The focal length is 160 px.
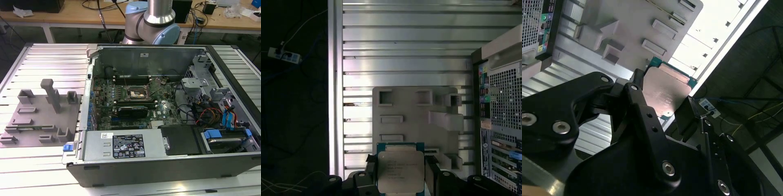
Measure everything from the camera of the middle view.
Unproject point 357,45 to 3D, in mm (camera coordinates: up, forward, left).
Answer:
(140, 412, 88)

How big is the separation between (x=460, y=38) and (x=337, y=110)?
370 mm

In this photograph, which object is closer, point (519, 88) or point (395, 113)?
point (519, 88)

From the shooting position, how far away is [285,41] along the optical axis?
1209mm

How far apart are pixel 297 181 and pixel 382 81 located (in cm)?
123.4

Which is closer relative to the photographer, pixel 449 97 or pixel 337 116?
pixel 449 97

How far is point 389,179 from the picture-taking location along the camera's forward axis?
142 millimetres

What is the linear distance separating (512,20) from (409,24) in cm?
27.6

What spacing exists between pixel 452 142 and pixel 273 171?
4.481 ft

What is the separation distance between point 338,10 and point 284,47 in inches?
41.12

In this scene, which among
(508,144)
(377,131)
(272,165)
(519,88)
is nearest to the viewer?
(519,88)

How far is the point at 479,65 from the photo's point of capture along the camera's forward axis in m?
0.40

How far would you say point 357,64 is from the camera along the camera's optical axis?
411 millimetres

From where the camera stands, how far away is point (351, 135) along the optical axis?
1.339 ft

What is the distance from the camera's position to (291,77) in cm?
119.8

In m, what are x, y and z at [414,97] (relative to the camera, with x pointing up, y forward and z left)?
(0.006, 0.407, -0.059)

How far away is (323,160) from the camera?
3.944 ft

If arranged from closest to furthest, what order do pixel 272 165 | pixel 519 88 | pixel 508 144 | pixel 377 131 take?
1. pixel 519 88
2. pixel 508 144
3. pixel 377 131
4. pixel 272 165

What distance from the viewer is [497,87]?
13.38 inches

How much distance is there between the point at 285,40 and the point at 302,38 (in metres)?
0.13

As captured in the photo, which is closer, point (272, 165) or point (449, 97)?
point (449, 97)

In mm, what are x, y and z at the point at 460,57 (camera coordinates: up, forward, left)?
(111, 423, -182)

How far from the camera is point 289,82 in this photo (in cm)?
119.6
